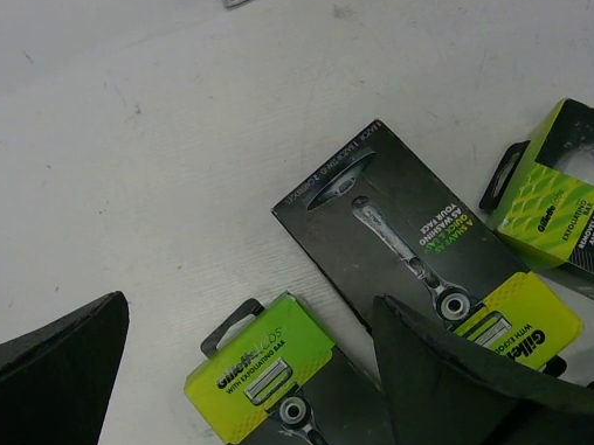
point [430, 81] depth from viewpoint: 37.5cm
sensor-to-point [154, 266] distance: 37.2cm
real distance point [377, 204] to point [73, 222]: 26.1cm
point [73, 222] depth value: 38.9cm
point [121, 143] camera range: 39.9cm
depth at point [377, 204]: 30.5cm
